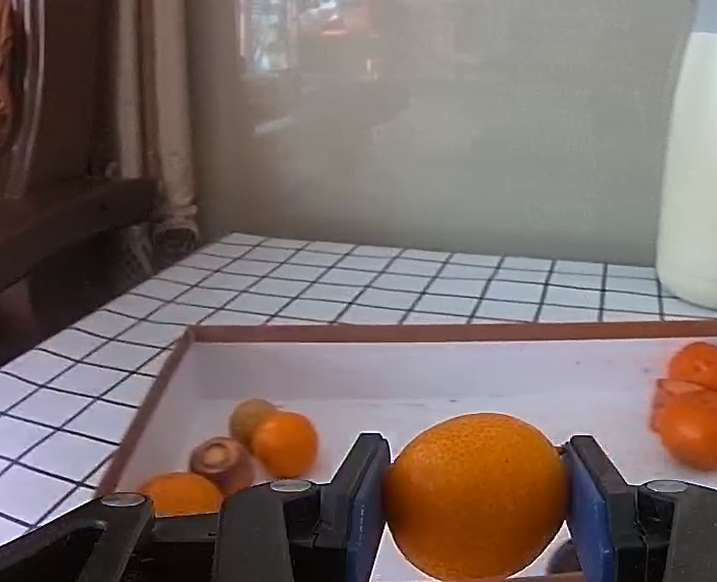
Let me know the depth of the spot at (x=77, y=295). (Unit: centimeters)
around 68.7 cm
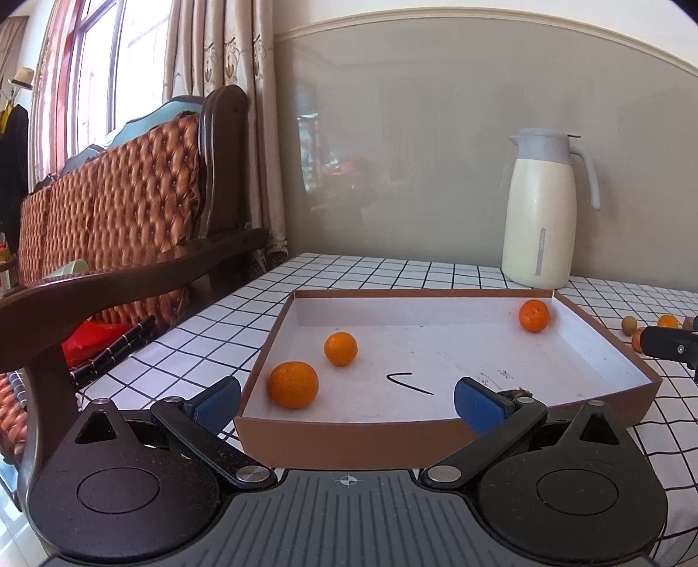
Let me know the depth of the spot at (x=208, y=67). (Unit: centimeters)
around 58.2 cm
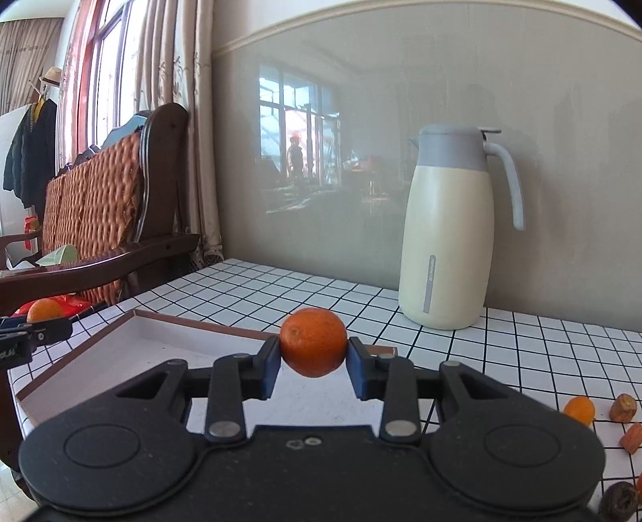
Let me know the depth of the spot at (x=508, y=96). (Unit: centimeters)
around 34.1 cm
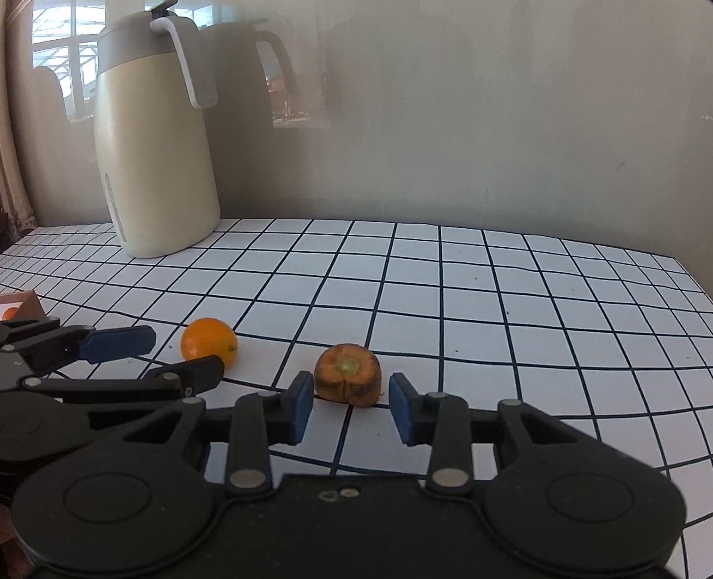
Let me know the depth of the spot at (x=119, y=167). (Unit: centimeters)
around 26.8 cm
